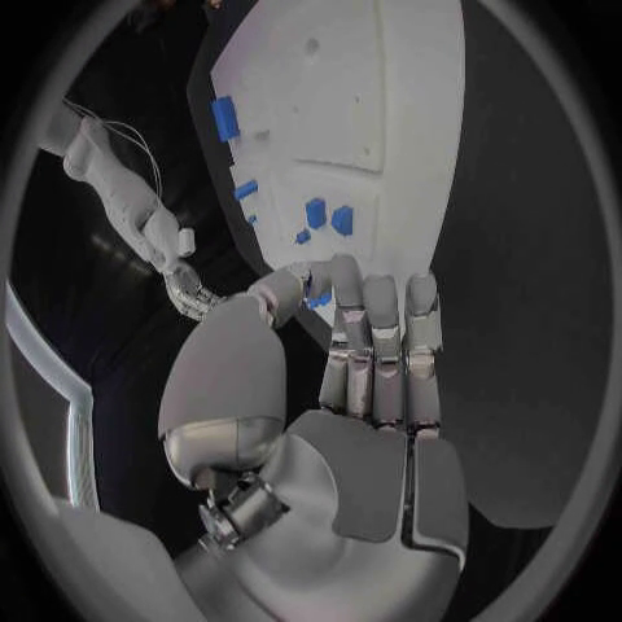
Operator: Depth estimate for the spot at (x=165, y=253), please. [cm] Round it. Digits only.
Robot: 27
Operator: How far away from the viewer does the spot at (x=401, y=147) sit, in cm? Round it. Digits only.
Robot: 9
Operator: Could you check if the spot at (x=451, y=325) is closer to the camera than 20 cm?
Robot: Yes
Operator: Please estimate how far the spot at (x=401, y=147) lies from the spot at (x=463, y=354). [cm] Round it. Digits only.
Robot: 15
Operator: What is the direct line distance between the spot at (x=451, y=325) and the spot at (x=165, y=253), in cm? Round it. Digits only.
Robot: 46
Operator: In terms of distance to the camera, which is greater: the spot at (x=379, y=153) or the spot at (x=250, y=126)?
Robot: spot at (x=250, y=126)
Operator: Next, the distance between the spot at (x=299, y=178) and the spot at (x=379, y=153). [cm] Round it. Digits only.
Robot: 11
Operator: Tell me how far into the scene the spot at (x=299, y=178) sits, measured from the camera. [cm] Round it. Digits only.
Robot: 18
